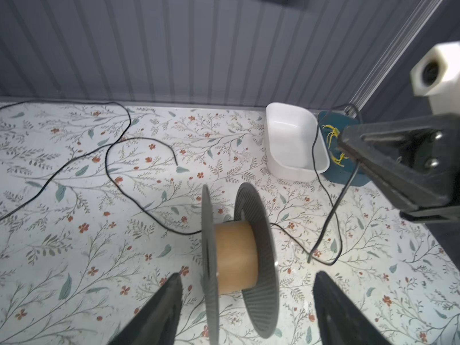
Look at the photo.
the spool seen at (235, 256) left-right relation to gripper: left
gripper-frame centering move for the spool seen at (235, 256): left 0.5 inches and down 4.0 inches
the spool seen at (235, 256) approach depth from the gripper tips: 4.2 inches
